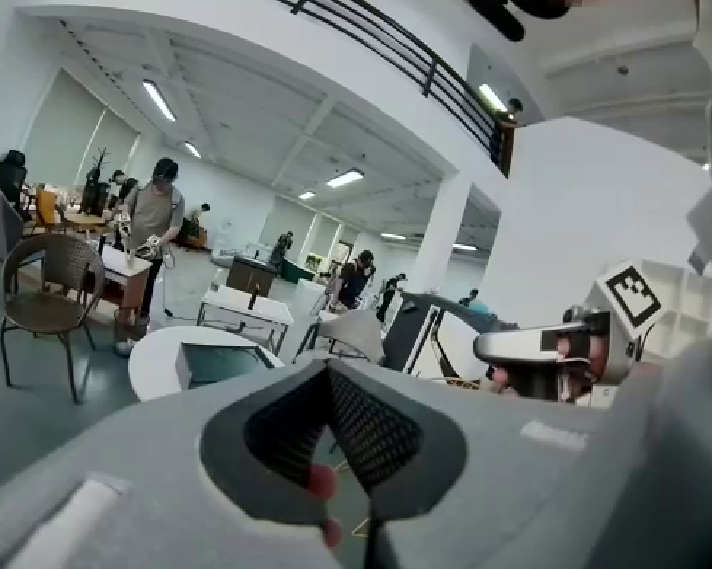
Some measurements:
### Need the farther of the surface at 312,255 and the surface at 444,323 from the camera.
surface at 312,255

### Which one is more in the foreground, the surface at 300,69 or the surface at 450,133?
surface at 300,69

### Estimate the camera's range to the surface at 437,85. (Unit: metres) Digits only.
1.87

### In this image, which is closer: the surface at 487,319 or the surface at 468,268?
surface at 487,319

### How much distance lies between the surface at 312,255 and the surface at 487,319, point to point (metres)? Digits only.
4.09

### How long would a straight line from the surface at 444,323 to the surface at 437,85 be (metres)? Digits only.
2.58

